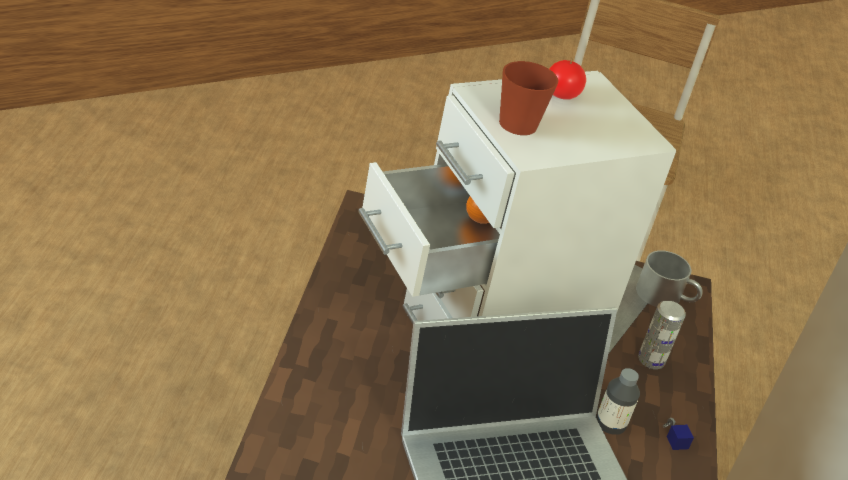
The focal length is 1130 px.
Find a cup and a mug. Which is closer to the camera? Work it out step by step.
Cup: pixel (522, 101), depth ~ 171.6 cm
Mug: pixel (665, 279), depth ~ 222.1 cm
Comparison: 171.6 < 222.1
Closer to the camera: cup
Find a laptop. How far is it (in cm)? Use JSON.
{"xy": [509, 397], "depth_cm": 190.7}
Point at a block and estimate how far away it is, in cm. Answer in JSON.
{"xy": [680, 437], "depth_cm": 195.3}
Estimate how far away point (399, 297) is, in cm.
216.3
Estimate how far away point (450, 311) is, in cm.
194.6
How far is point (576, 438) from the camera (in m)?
1.94
